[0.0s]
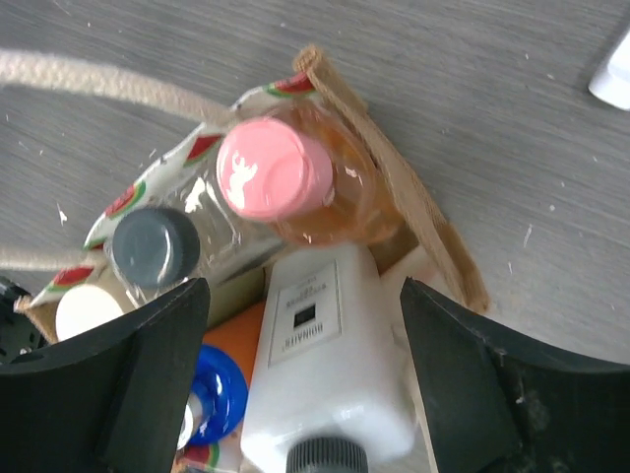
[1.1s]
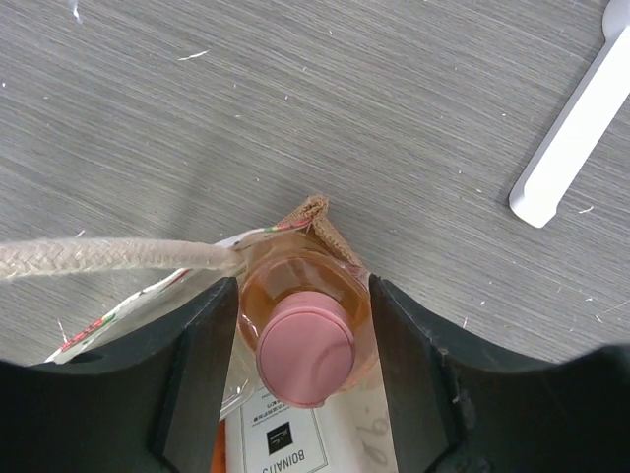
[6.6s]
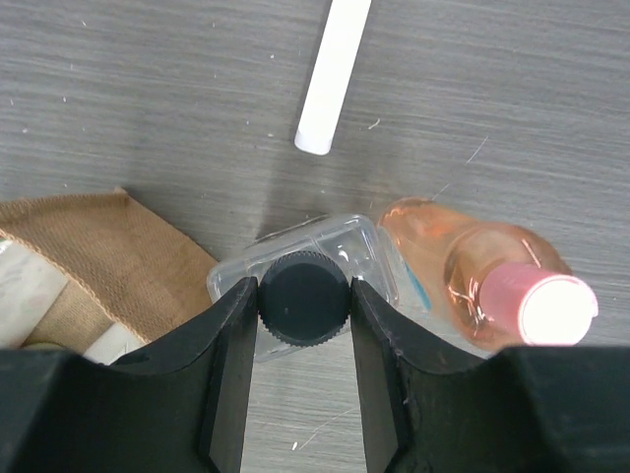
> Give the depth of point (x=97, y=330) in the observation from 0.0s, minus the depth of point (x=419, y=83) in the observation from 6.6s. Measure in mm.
-232mm
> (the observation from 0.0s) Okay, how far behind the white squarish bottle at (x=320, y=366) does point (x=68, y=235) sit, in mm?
210mm
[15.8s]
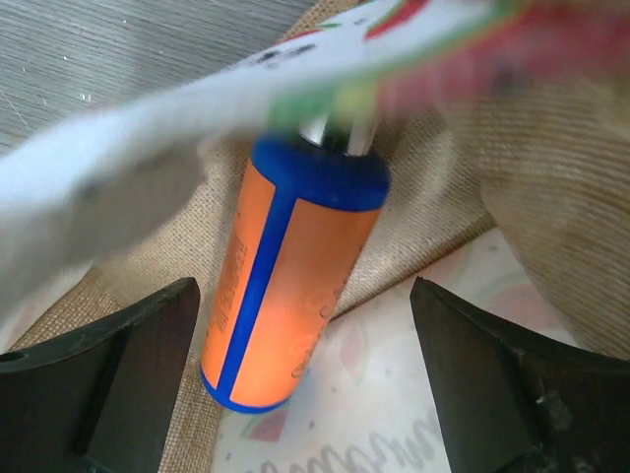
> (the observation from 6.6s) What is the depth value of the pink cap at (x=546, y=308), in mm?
138mm
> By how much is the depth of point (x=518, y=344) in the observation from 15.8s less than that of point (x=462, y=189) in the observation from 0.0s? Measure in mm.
206mm
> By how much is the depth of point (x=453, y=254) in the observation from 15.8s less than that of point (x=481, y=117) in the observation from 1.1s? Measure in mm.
128mm
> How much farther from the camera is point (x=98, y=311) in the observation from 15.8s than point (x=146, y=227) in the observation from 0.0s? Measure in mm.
56mm
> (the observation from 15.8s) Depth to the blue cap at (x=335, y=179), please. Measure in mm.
126mm
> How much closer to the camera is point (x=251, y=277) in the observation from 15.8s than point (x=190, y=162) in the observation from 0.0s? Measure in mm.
38mm
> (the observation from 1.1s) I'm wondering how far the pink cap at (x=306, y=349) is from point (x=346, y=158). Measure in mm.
221mm
